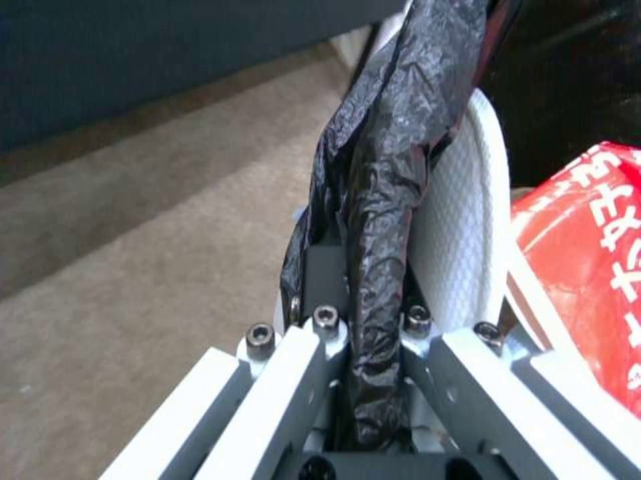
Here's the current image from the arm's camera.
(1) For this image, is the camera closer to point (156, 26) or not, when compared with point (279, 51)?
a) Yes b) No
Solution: a
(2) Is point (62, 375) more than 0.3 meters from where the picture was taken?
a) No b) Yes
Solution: b
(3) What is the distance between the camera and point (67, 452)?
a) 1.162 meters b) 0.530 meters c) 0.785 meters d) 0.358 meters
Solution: d
